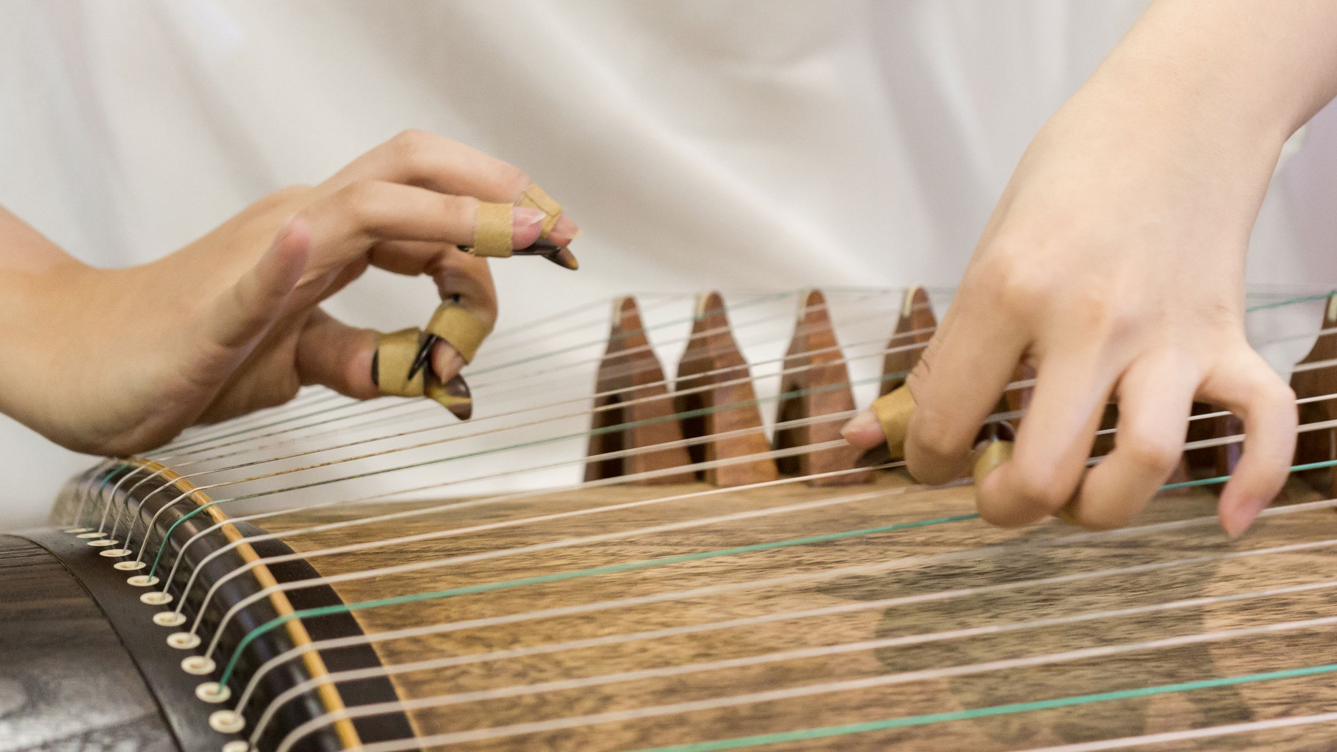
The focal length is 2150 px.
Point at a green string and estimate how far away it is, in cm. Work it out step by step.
Pixel: (599, 569)
Opposite edges: (229, 653), (969, 513)
Size in the image = √((969 - 229)² + (653 - 513)²) = 753 px
Physical size ≈ 25.0 cm
Depth = focal length × physical size / size in the image = 2150 × 25.0 / 753 = 71.4 cm
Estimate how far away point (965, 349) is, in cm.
66.4
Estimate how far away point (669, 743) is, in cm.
60.8
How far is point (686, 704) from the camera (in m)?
0.623
